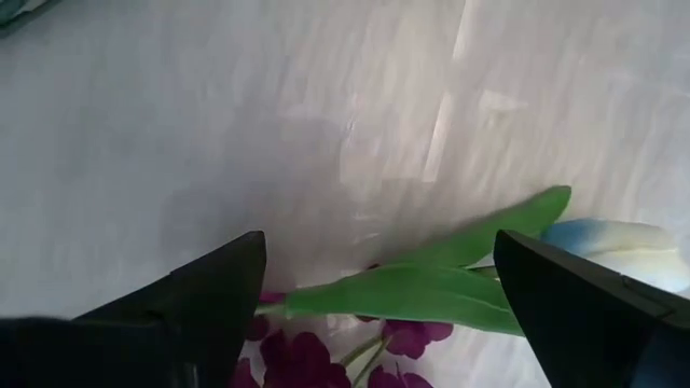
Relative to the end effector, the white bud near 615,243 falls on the right.
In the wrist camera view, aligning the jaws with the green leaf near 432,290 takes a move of 18 millimetres to the right and 12 millimetres down.
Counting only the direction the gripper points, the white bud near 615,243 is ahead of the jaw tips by 10 millimetres.
